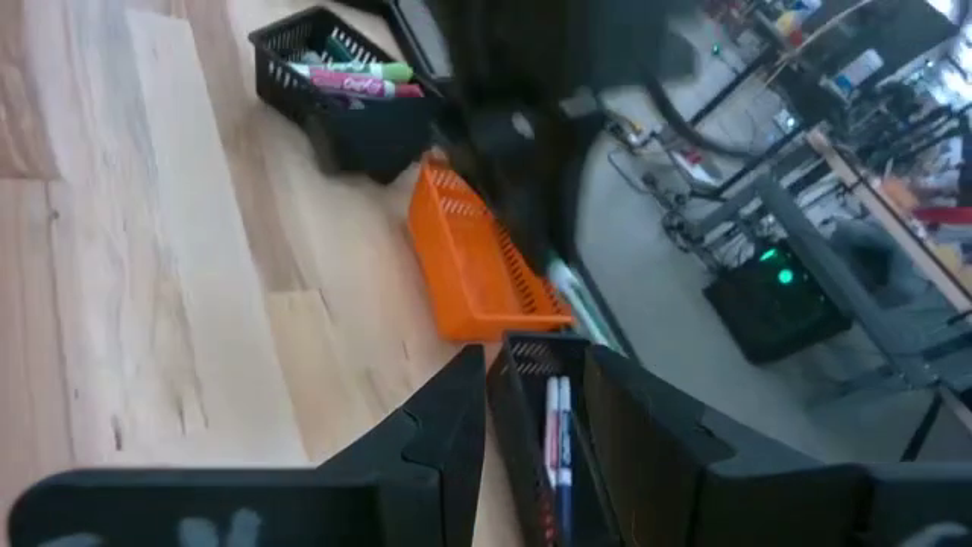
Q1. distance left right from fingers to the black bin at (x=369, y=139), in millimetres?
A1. From here, 103 mm to the left.

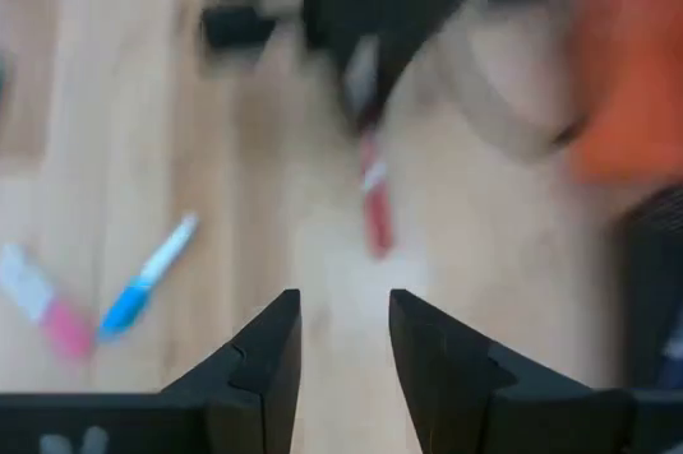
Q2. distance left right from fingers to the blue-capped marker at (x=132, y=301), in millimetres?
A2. From here, 121 mm to the left.

